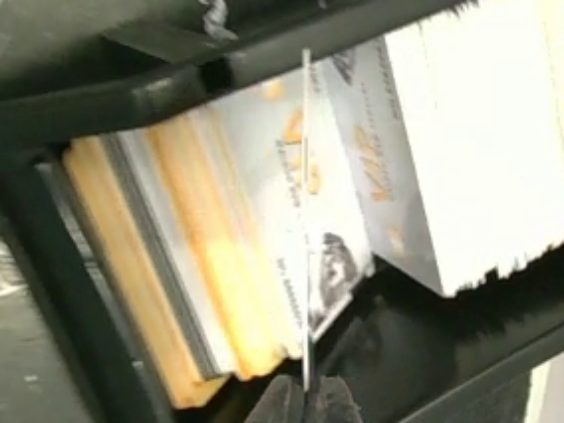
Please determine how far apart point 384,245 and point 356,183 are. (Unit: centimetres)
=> I'd say 2.2 centimetres.
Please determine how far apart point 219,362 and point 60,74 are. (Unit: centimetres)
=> I'd say 9.4 centimetres.
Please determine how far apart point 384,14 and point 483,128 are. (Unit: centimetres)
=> I'd say 5.5 centimetres.
